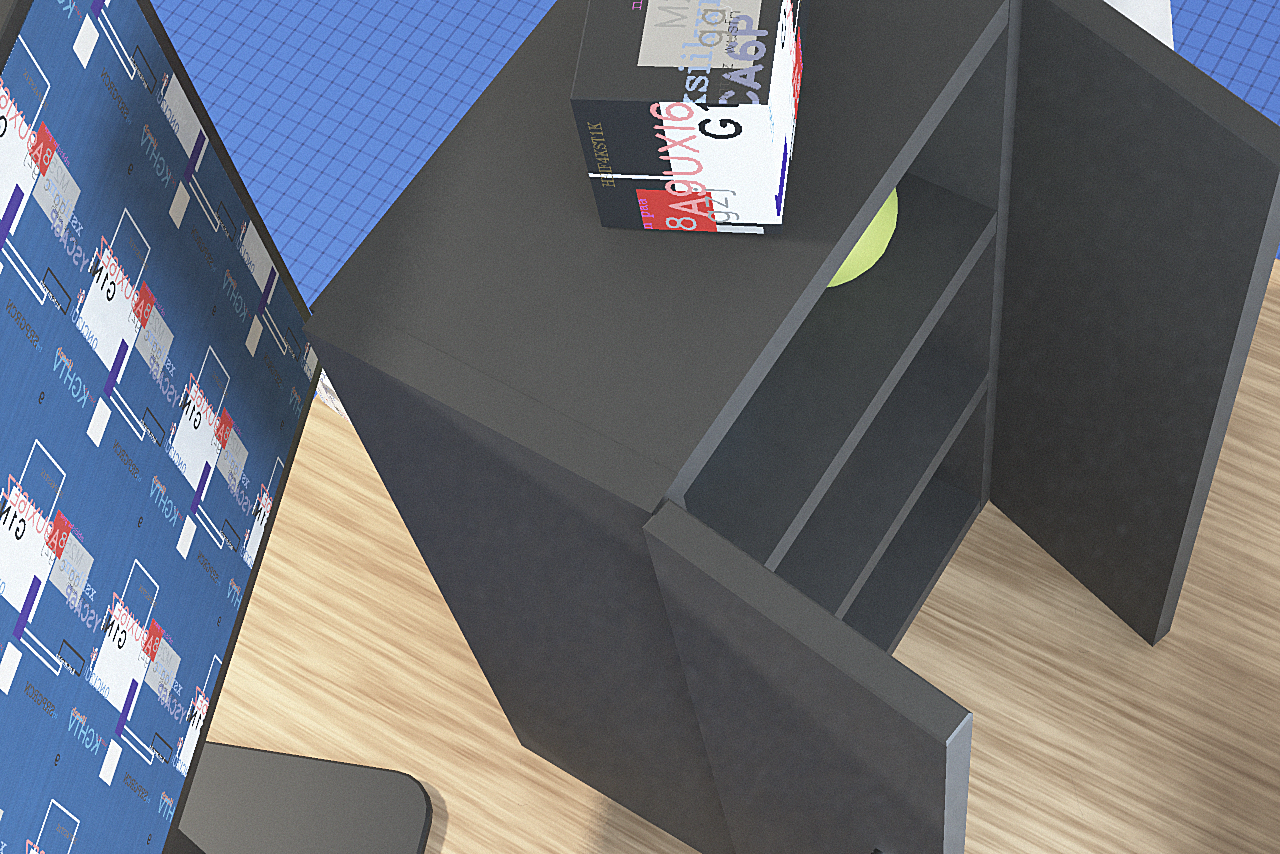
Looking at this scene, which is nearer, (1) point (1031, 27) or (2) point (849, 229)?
(2) point (849, 229)

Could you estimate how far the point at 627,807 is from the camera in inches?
42.65

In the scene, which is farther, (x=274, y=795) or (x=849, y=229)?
(x=274, y=795)

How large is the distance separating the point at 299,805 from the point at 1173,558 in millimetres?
501

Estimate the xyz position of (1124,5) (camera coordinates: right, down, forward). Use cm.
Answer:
(22.5, -19.6, 90.1)

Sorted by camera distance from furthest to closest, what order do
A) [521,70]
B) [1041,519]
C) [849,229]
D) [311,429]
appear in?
[311,429] > [1041,519] > [521,70] > [849,229]

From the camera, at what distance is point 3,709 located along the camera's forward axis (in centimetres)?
77.5

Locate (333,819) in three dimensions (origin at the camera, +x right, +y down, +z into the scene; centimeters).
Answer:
(-17.3, 22.2, 109.5)

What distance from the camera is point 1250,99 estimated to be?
2.124 meters

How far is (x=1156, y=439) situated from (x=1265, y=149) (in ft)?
0.793

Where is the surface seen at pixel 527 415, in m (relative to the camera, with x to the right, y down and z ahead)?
(-0.040, -0.004, 0.688)

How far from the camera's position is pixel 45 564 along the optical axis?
31.32 inches

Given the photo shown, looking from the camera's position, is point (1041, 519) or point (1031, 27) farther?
point (1041, 519)

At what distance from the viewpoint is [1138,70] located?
73.3 cm

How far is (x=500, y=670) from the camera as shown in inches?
38.90

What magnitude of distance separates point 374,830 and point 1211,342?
542 mm

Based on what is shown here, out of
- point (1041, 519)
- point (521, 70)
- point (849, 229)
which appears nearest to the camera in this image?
point (849, 229)

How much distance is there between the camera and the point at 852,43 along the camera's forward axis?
751mm

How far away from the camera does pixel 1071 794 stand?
3.474ft

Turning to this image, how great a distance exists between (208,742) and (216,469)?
0.806 feet

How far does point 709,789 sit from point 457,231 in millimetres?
339

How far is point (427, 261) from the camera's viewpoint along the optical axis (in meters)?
0.727

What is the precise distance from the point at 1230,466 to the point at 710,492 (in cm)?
44.5
